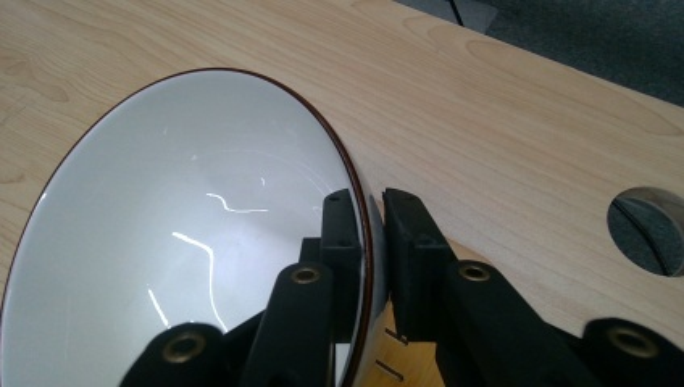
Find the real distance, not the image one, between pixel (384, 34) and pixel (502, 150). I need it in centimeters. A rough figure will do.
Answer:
12 cm
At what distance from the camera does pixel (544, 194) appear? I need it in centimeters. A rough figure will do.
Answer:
20 cm
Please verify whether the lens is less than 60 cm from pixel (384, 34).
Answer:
yes
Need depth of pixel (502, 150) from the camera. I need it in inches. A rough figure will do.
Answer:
8 in
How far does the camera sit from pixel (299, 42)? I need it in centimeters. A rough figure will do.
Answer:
25 cm
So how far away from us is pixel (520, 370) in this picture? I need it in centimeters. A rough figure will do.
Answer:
5 cm
